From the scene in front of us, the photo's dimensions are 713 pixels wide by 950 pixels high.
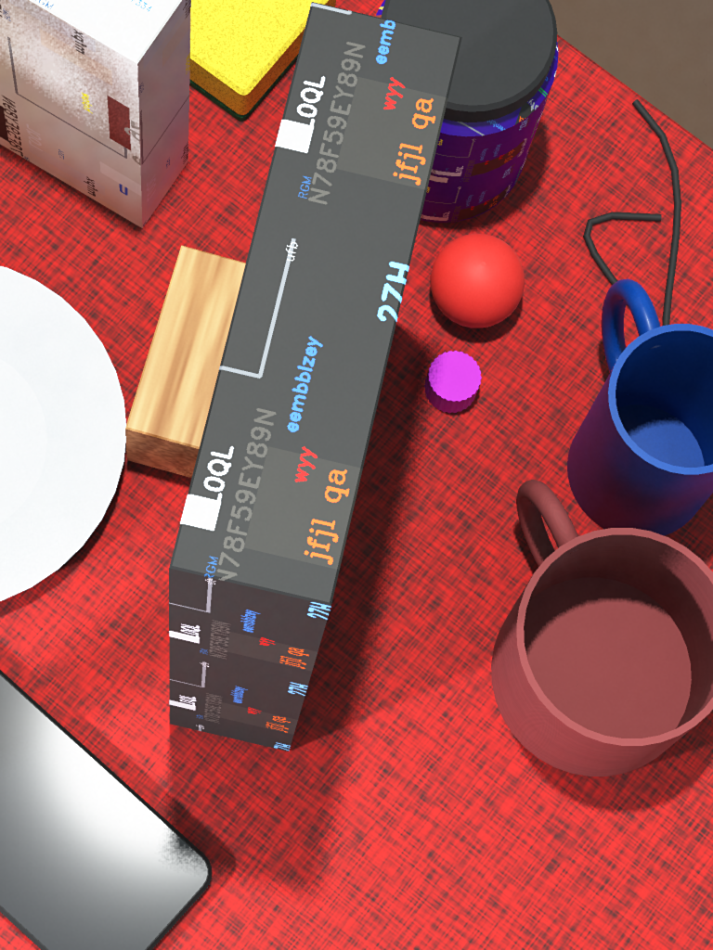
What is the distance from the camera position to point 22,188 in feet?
3.642

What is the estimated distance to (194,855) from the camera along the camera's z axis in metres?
1.024

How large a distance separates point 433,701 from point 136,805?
0.138m

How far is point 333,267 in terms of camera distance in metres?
0.802

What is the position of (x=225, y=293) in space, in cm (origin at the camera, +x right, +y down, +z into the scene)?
(-5.7, -7.9, 105.1)

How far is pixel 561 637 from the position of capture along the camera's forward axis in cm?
106.7

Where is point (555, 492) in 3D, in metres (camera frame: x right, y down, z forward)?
(0.090, 0.008, 1.089)

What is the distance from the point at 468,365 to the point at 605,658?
0.145 metres

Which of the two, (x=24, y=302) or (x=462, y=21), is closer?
(x=462, y=21)

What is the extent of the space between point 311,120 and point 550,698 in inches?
13.45

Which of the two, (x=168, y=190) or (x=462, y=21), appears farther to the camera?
(x=168, y=190)

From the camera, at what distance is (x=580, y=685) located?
1.062 m

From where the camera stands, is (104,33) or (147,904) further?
(147,904)

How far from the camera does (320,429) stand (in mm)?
787

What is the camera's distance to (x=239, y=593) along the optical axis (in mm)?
783

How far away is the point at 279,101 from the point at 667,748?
0.353m

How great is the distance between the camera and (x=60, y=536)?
1050 millimetres
